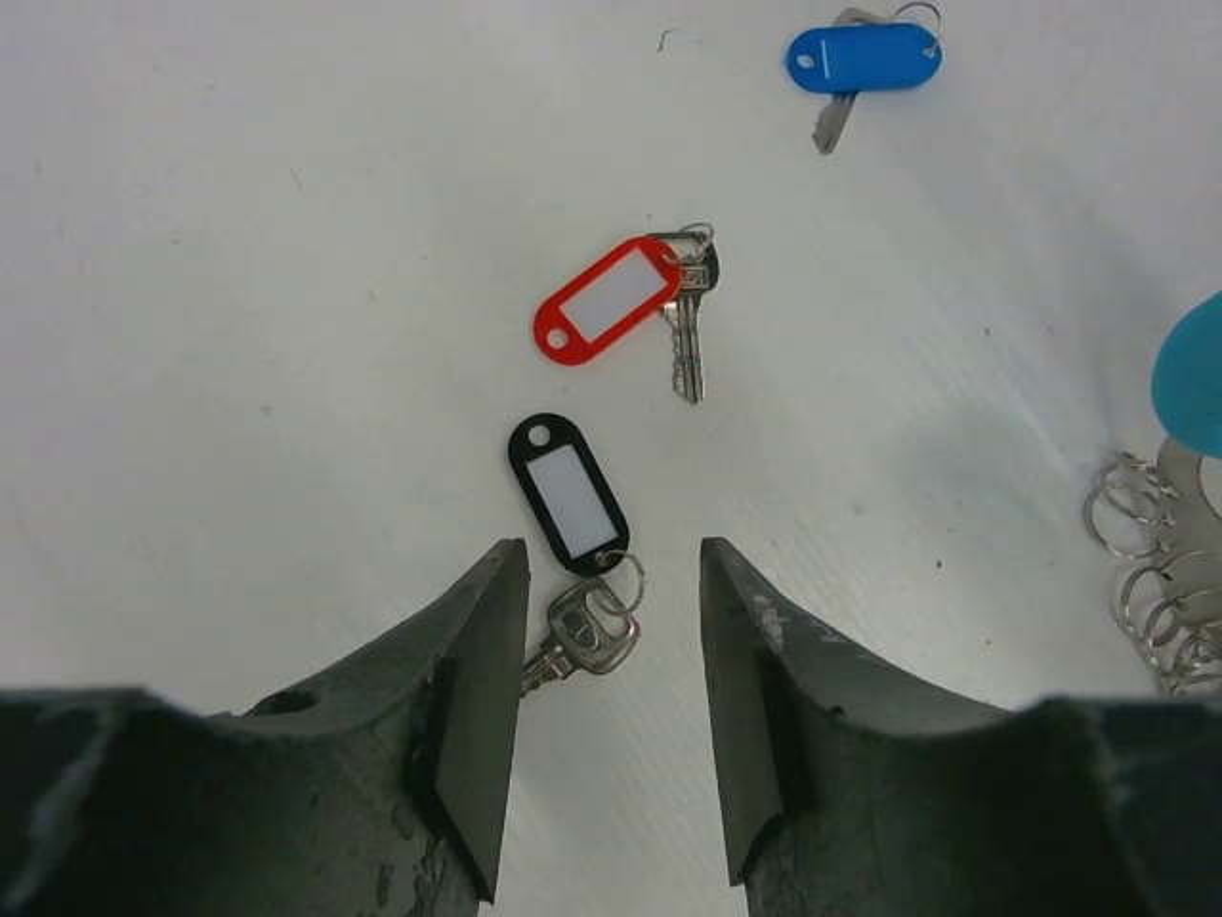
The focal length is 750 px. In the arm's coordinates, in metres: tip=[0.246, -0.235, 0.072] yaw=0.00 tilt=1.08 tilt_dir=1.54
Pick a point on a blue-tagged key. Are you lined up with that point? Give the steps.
Blue-tagged key: at (898, 56)
Spot straight below the gripper: (599, 568)
Offset right in the picture ≈ 0.094 m
Offset up in the picture ≈ 0.159 m
Picture right, in the arm's axes = (cos(yaw), sin(yaw)) = (cos(0.00), sin(0.00)) = (1.000, 0.000)
Picture up, in the arm's axes = (-sin(yaw), cos(yaw)) = (0.000, 1.000)
Move = offset right × picture right + offset up × picture up = 0.094 × (1.000, 0.000) + 0.159 × (0.000, 1.000) = (0.094, 0.159) m
New position = tip + move = (0.246, -0.235) + (0.094, 0.159) = (0.340, -0.076) m
Distance to move = √(0.094² + 0.159²) = 0.185 m
Lined up (within 0.02 m)? 0.185 ≥ 0.02, so no
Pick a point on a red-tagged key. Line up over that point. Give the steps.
Red-tagged key: at (634, 277)
Spot straight below the gripper: (599, 568)
Offset right in the picture ≈ 0.010 m
Offset up in the picture ≈ 0.083 m
Picture right, in the arm's axes = (cos(yaw), sin(yaw)) = (cos(0.00), sin(0.00)) = (1.000, 0.000)
Picture up, in the arm's axes = (-sin(yaw), cos(yaw)) = (0.000, 1.000)
Move = offset right × picture right + offset up × picture up = 0.010 × (1.000, 0.000) + 0.083 × (0.000, 1.000) = (0.010, 0.083) m
New position = tip + move = (0.246, -0.235) + (0.010, 0.083) = (0.256, -0.152) m
Distance to move = √(0.010² + 0.083²) = 0.084 m
Lined up already (within 0.02 m)? 0.084 ≥ 0.02, so no
